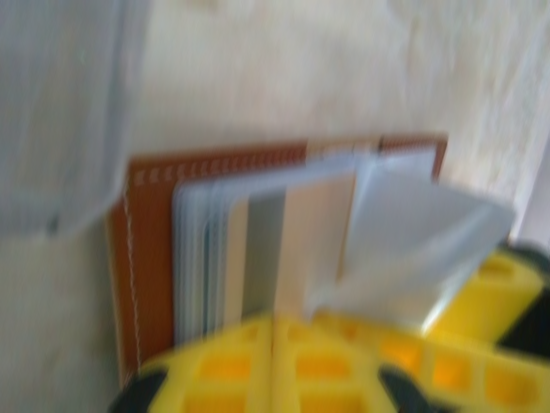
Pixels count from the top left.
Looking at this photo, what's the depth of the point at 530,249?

Somewhere near 11.7 cm.

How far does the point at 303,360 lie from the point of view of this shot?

Its depth is about 7.1 cm.

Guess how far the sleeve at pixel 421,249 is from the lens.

I'd estimate 10.6 cm.

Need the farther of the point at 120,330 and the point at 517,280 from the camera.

The point at 517,280 is the farther one.

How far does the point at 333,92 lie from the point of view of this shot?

10.9 cm.

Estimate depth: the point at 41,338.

The camera is 6.4 cm from the point at 41,338.

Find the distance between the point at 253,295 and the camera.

It's roughly 8.6 cm from the lens.

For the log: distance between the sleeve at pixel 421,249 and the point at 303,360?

Around 5.7 cm.

